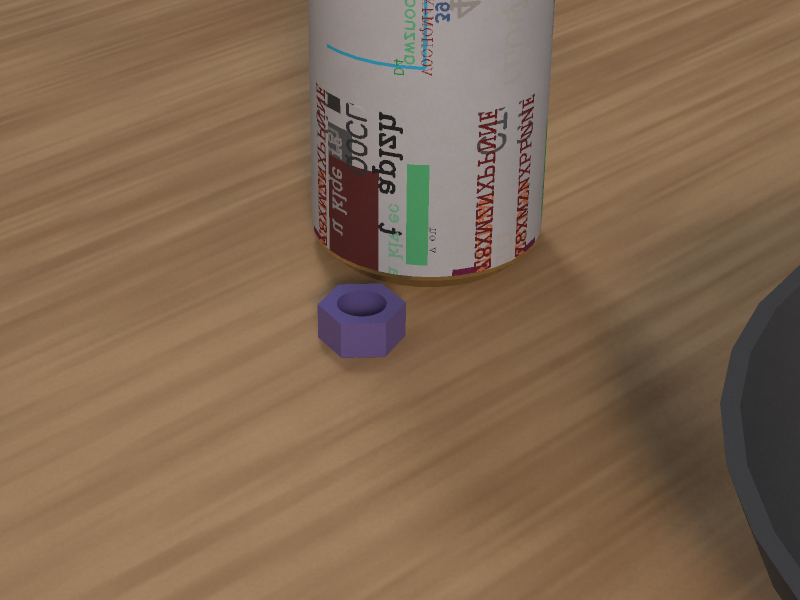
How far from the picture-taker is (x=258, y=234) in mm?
398

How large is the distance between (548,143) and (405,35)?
106 mm

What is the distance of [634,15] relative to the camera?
0.52m

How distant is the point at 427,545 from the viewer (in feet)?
0.99

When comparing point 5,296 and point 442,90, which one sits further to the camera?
point 5,296

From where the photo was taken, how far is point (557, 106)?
1.514ft

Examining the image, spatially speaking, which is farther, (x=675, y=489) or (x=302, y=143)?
(x=302, y=143)

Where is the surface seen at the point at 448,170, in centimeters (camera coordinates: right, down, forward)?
(1.0, -2.7, 35.9)

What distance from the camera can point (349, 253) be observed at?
0.38m

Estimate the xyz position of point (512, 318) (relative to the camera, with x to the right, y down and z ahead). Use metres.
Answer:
(0.024, 0.004, 0.367)

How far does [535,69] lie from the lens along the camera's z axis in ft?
1.18

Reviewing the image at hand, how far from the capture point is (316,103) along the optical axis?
36.9 centimetres

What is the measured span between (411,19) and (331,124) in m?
0.03

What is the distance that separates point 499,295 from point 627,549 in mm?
89

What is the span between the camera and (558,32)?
0.51 meters

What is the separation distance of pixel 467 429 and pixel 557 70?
7.03 inches

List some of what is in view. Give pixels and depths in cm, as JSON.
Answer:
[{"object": "nut", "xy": [361, 320], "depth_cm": 35.0}]

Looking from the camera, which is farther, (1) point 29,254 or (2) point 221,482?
(1) point 29,254
